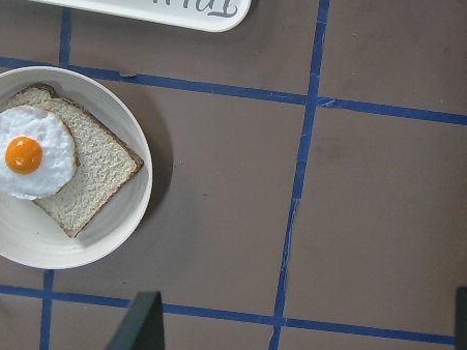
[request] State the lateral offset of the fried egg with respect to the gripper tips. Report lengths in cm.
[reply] left 24.1 cm
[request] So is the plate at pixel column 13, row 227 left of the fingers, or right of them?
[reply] left
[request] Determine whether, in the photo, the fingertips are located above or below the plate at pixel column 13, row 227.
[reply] below
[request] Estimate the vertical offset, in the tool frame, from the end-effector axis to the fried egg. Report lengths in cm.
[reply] up 0.7 cm
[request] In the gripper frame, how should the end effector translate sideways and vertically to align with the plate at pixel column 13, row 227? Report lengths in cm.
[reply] left 27.2 cm / down 8.0 cm
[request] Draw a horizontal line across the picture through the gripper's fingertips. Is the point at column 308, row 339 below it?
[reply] yes
